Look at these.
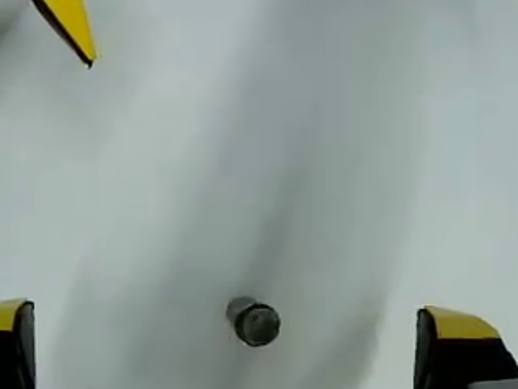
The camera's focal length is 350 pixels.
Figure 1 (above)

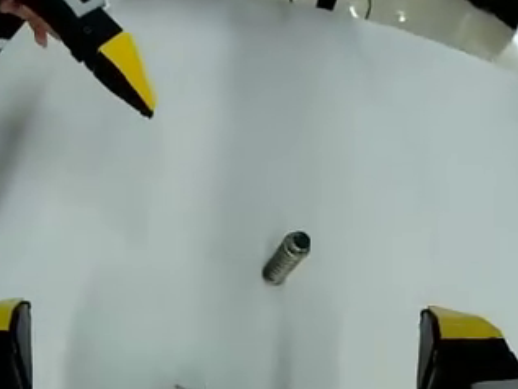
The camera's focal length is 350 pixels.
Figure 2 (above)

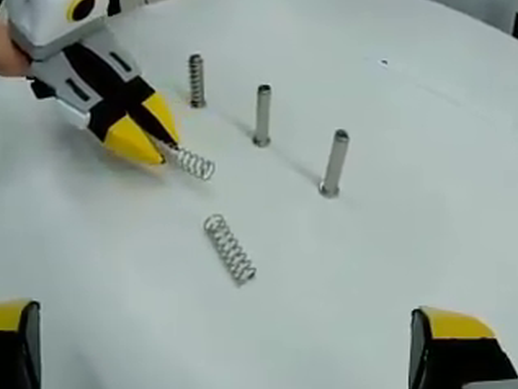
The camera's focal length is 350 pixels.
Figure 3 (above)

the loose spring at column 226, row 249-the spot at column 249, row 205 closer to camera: loose spring at column 226, row 249
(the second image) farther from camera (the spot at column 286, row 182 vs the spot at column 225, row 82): spot at column 225, row 82
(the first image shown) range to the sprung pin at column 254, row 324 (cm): 10.6
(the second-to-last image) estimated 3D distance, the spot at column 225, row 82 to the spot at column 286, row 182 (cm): 12.2
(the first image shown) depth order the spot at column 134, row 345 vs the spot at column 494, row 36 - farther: spot at column 494, row 36
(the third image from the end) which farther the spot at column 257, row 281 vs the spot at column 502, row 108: spot at column 502, row 108
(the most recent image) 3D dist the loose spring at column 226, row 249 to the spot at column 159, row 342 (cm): 7.7
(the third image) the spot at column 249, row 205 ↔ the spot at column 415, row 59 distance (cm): 40.3
